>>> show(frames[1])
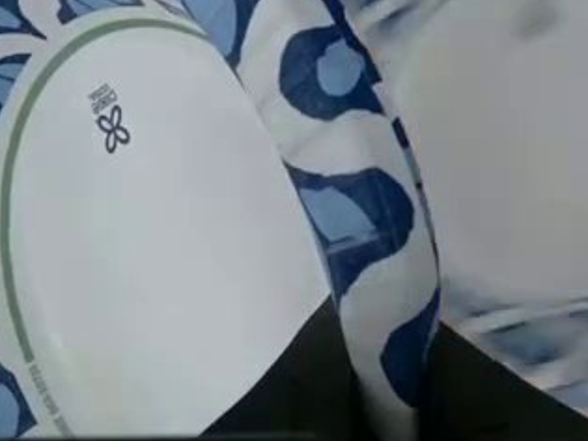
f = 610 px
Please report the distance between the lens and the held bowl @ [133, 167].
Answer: 15.8 centimetres
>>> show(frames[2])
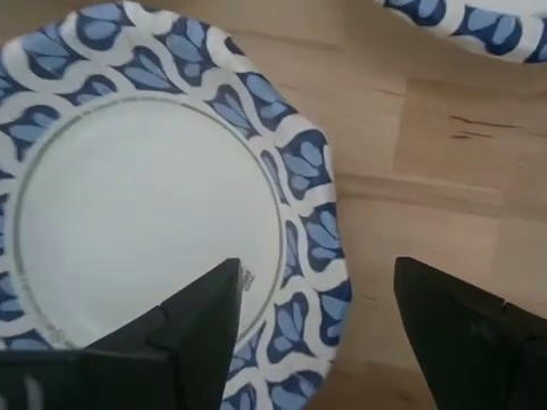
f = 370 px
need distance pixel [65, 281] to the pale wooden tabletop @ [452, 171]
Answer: 18.4 centimetres
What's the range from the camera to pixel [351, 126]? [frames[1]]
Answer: 7.3 centimetres
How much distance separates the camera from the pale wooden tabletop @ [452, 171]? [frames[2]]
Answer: 16.3 centimetres
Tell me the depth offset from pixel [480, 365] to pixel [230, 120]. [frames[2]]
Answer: 9.0 centimetres
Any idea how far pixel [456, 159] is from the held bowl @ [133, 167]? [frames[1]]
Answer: 13.6 centimetres
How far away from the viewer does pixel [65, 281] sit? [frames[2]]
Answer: 17.3 centimetres
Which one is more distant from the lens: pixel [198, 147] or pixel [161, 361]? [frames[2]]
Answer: Pixel [198, 147]
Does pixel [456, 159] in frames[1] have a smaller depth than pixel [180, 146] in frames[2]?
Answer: No
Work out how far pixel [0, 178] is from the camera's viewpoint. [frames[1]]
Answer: 17.7 centimetres
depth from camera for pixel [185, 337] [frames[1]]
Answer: 16.0 centimetres
